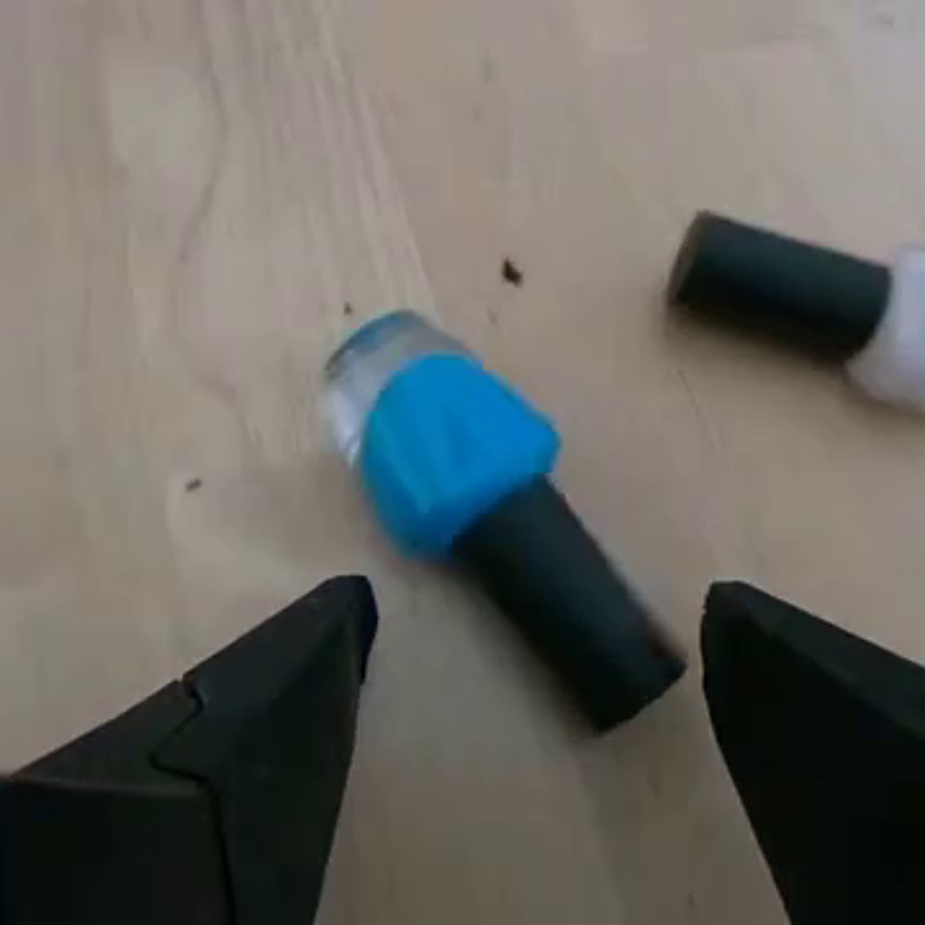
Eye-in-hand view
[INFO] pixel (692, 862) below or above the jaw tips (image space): below
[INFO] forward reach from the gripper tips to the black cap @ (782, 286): 0.04 meters
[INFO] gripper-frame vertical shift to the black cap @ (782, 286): up: 0.04 meters
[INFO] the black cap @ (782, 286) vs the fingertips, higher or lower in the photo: higher
